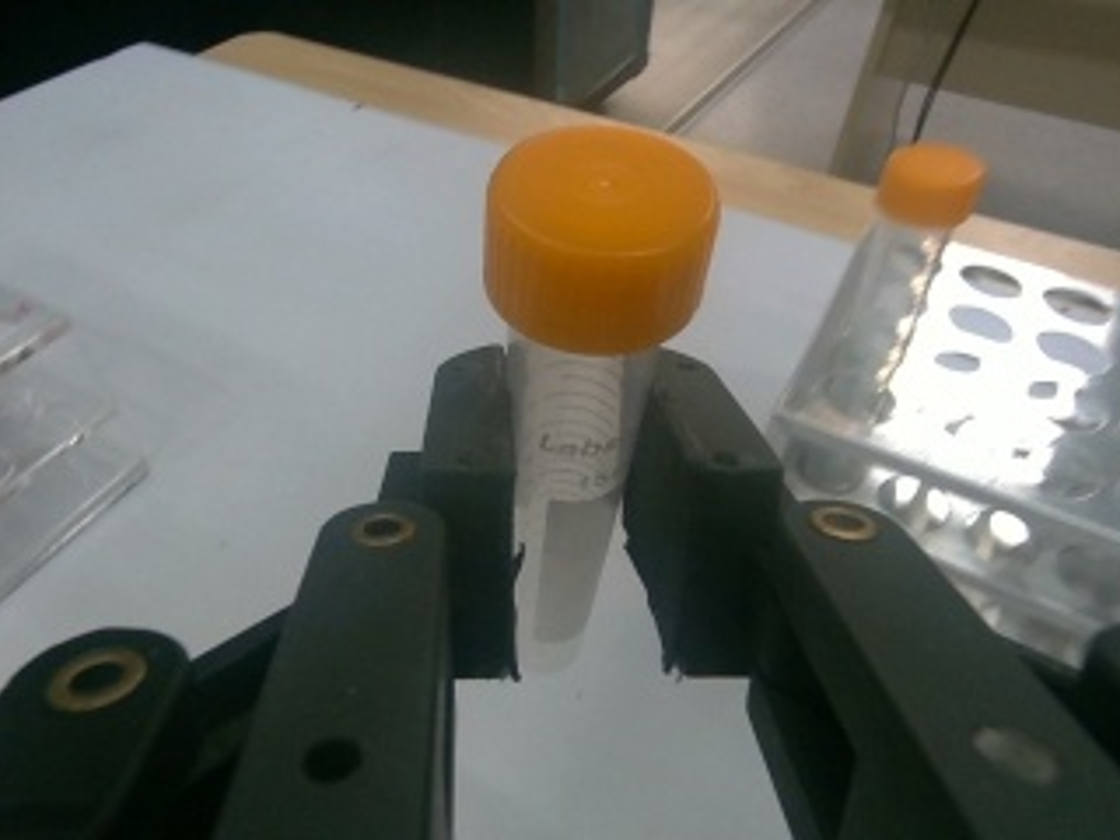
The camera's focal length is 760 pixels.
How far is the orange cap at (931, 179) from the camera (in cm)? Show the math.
Actual size ≈ 2.0 cm
Opposite edges: (920, 226), (941, 144)
Size in the image = √((941 − 920)² + (226 − 144)²) = 85 px
Depth = focal length × actual size / size in the image = 760 × 2.0 / 85 = 17.9 cm
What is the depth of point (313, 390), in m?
0.304
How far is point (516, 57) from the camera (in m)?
1.471
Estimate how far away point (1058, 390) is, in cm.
19.8
